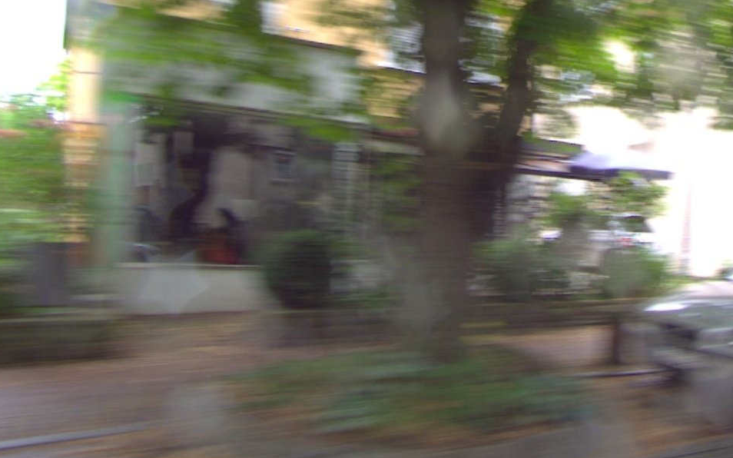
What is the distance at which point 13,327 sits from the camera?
731cm

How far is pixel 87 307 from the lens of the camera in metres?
8.04

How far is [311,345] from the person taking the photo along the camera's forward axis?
27.3ft

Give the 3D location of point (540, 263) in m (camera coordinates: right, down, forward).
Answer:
(2.29, 0.43, 9.73)

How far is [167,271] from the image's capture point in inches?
402

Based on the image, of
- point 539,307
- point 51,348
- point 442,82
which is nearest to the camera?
point 442,82

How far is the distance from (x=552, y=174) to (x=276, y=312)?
23.9 ft

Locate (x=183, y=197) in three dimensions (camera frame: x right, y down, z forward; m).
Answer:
(-2.52, -0.44, 11.03)

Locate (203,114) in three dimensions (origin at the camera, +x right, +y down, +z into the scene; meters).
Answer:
(-2.39, -1.65, 11.78)

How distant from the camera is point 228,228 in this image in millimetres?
12562

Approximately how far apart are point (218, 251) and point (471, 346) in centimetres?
604

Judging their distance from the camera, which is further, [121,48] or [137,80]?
[137,80]

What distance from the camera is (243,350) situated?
26.2 ft

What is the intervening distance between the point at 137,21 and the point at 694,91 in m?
6.50

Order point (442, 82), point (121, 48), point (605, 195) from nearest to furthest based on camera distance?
point (442, 82), point (121, 48), point (605, 195)

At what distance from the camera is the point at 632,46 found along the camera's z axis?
9390 millimetres

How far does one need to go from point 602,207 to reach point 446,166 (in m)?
5.76

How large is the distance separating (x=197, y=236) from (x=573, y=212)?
5263mm

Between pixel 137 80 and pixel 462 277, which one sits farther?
pixel 137 80

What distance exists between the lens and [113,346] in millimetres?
7731

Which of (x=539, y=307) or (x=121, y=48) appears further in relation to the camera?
(x=539, y=307)

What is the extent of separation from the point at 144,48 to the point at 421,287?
480cm

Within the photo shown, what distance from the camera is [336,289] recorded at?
8.95 meters
